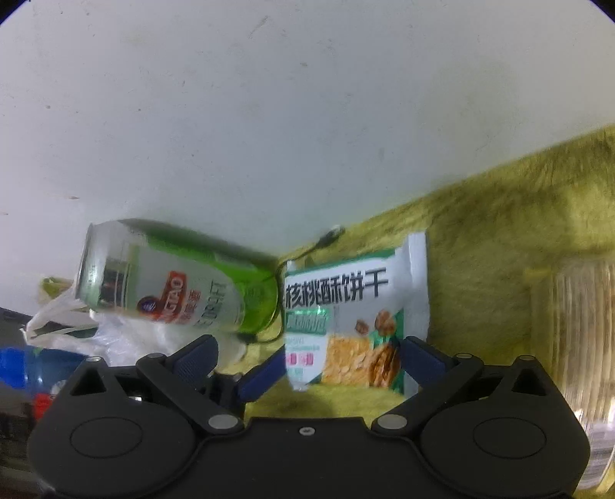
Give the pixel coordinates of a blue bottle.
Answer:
(35, 364)

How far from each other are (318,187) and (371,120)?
0.206 feet

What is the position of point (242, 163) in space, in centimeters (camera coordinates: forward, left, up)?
(15.5, 3.8, 6.1)

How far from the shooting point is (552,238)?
105mm

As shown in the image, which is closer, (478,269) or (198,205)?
(478,269)

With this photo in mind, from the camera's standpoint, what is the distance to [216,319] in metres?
0.215

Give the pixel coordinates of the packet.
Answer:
[353, 318]

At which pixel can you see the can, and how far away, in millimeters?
[177,284], 185 millimeters

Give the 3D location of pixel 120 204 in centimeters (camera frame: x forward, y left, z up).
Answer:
(17.0, 13.5, 4.7)

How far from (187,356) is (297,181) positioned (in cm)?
12.2

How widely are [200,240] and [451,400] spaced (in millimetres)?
221

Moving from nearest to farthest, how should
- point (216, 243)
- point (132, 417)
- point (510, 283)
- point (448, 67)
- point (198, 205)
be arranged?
point (132, 417) → point (448, 67) → point (510, 283) → point (198, 205) → point (216, 243)

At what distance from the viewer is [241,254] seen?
0.265 m

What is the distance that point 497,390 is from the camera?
61mm

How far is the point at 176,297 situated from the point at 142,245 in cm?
4.5

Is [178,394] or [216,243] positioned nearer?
[178,394]

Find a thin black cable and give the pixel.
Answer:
(326,238)

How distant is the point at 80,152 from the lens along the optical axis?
0.383 ft

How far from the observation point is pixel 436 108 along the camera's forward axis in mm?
119

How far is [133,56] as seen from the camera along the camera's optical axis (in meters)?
0.077

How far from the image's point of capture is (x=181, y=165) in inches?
5.84
